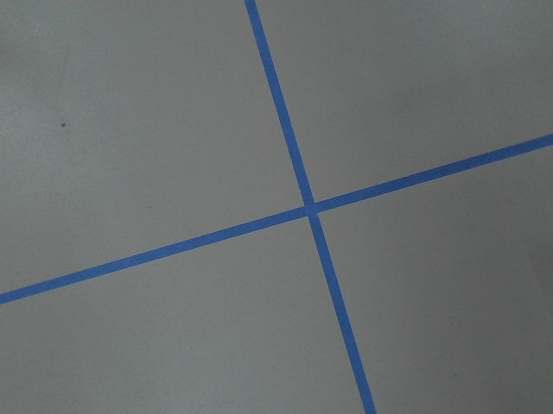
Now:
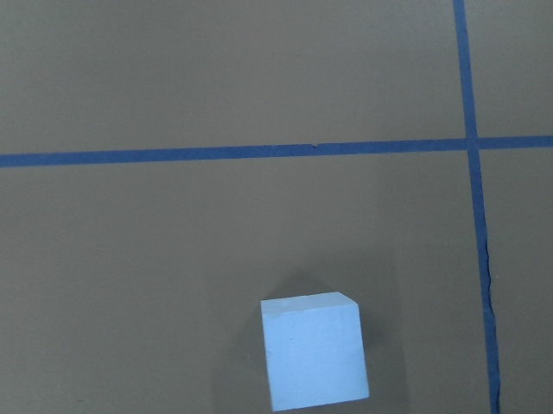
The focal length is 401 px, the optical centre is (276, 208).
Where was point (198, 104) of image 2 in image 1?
[477, 115]
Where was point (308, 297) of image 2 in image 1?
out of view
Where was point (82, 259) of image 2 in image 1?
[418, 265]
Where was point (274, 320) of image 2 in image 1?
out of view
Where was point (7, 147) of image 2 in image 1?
[334, 191]
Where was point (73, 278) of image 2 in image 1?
[416, 281]
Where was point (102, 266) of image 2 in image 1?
[436, 268]
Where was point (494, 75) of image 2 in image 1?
out of view
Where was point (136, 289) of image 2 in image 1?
[468, 280]
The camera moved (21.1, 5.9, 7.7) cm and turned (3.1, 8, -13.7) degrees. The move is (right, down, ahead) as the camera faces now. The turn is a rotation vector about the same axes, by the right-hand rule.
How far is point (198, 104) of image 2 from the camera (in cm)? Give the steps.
In image 1: (477, 115)
Lens distortion: small
Without the rotation = (477, 115) rotated by (-3.1, -8, 13.7) degrees = (423, 183)
Shift in x = 423 - 198 = 225 px
Pixels from centre = 423 - 276 = 147 px
Depth = (focal length * move right - pixels from centre * move ahead) / shift = (401 * 21.1 - 147 * 7.7) / 225 = (8461.1 - 1131.9) / 225 = 7329.2 / 225 = 32.6 cm
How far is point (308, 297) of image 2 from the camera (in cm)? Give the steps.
In image 1: out of view, so can't triangulate
Depth: about 30.7 cm
